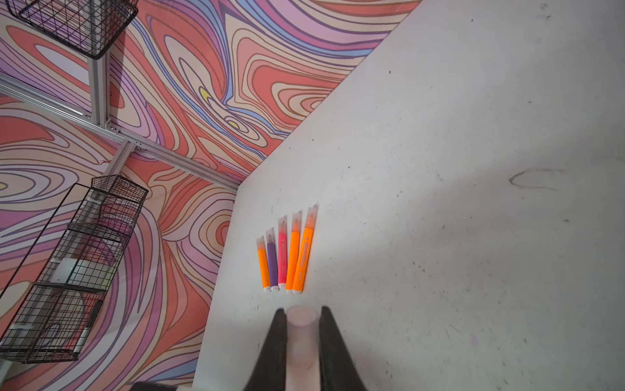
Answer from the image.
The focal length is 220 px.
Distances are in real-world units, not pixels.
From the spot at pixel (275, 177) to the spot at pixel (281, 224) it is 17.6 cm.
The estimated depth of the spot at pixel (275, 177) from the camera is 59.1 cm.
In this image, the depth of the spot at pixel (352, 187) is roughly 33.1 cm.
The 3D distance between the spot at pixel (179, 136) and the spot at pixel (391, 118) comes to 67.1 cm.
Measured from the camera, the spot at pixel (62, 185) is 59.4 cm away.
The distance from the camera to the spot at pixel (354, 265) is 27.9 cm.
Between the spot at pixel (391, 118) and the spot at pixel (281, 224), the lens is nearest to the spot at pixel (391, 118).
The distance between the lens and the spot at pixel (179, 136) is 72.2 cm.
